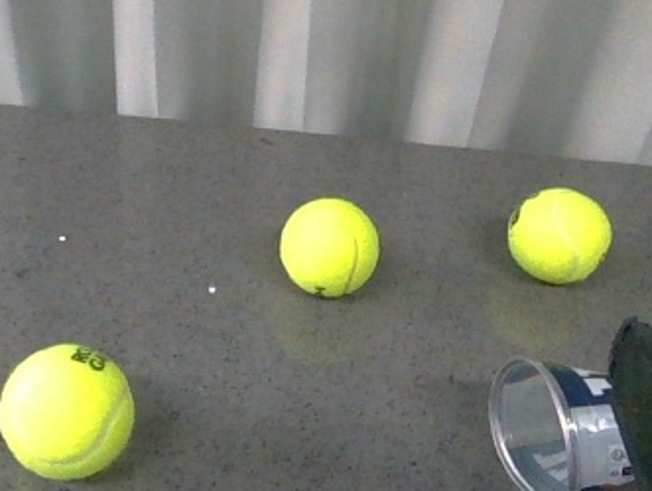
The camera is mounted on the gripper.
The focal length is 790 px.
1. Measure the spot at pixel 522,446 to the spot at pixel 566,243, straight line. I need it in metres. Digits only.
0.162
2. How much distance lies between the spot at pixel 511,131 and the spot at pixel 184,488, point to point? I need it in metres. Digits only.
0.500
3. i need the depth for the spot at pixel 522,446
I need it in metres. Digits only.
0.468
